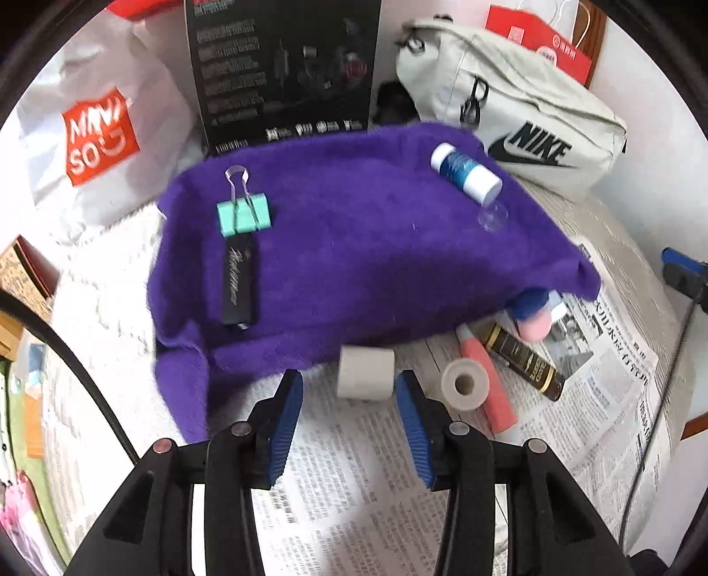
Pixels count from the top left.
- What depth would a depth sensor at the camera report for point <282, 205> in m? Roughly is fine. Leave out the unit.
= 0.23
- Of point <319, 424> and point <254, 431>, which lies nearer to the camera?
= point <254, 431>
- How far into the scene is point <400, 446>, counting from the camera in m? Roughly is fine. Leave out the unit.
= 0.14
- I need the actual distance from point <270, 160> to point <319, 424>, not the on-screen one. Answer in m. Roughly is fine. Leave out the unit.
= 0.23
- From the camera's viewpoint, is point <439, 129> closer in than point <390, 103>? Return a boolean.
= True
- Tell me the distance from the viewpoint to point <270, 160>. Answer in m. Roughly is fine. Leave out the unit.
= 0.23
